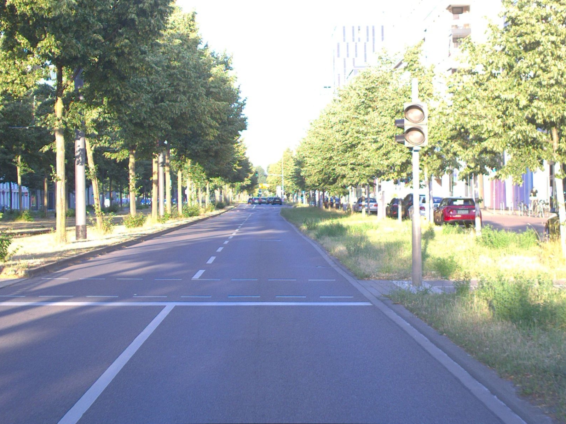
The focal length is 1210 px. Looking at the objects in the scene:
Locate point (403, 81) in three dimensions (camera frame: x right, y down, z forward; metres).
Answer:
(5.41, -5.84, 54.64)

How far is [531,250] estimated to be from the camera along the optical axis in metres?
29.1

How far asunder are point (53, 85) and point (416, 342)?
25365 millimetres

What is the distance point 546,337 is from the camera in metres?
11.6

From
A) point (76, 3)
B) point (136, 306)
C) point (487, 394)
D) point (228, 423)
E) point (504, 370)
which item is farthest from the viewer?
point (76, 3)

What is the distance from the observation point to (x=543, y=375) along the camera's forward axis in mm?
9682

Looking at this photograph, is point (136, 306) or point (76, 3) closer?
point (136, 306)

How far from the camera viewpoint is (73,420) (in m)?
8.21

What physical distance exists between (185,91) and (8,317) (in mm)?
38891

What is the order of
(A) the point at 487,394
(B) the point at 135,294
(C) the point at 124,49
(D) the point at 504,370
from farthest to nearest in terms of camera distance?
(C) the point at 124,49, (B) the point at 135,294, (D) the point at 504,370, (A) the point at 487,394

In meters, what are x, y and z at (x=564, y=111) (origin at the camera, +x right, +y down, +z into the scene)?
(5.54, -1.97, 23.86)

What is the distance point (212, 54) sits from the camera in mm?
63957

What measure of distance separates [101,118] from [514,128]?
2125 cm

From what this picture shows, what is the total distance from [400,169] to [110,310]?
39.5 meters

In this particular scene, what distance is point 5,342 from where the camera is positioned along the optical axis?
12654 millimetres

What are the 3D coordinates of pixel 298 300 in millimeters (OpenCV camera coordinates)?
(232, 1314, 18053)

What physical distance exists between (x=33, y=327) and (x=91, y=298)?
4301 millimetres

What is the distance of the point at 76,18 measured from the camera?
2268 cm

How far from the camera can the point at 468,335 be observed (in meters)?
12.6

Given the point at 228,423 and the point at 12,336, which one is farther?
the point at 12,336

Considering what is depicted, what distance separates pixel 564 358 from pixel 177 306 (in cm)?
762

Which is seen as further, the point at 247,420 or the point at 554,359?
the point at 554,359

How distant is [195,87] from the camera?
5344 cm
